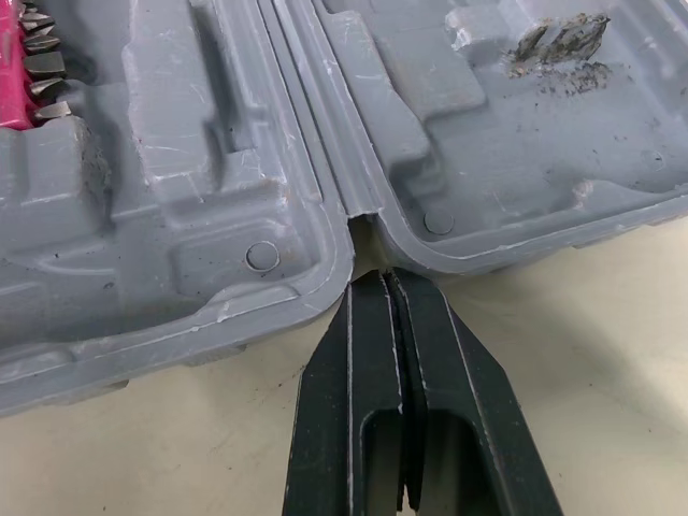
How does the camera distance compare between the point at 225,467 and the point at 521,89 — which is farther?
the point at 521,89

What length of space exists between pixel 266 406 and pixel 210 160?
5.8cm

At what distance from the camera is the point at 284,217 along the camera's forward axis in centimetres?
10.2

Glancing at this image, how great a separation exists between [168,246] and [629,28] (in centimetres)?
16.7

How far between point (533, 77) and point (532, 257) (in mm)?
73

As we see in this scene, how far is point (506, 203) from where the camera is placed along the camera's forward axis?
11.0cm

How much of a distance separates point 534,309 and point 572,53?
0.092m

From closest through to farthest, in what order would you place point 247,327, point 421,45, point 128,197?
1. point 247,327
2. point 128,197
3. point 421,45

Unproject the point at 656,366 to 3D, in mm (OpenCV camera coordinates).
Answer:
(78, 27, 105)

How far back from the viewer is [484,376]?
0.062 m

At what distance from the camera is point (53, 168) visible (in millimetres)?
91

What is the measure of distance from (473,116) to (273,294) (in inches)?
3.17

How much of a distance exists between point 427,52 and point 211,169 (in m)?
0.078

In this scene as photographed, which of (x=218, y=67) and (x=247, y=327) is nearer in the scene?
(x=247, y=327)

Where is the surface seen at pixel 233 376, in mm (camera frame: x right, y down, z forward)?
(-26, 27, 95)

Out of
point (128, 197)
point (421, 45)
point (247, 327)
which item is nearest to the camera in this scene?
point (247, 327)

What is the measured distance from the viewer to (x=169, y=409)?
9.2 centimetres

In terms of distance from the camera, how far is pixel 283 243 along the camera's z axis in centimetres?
10.1

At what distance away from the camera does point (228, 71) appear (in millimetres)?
110

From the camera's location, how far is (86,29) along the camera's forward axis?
0.117 metres

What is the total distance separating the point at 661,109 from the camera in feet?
0.446

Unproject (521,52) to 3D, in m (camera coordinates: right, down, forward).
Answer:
(0.057, -0.067, 0.135)

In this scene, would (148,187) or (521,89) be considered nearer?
(148,187)
